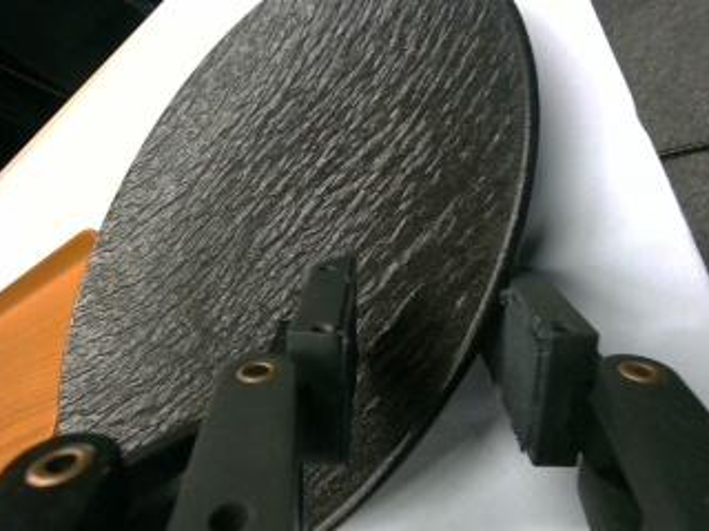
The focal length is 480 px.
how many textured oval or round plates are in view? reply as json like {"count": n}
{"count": 1}
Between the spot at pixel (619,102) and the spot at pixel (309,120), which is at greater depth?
the spot at pixel (309,120)
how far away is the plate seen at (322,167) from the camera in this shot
16.1 centimetres
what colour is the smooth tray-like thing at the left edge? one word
orange
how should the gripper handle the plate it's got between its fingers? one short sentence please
keep a firm, steady grip on the rim and move slowly so it doesn't tilt or slip.
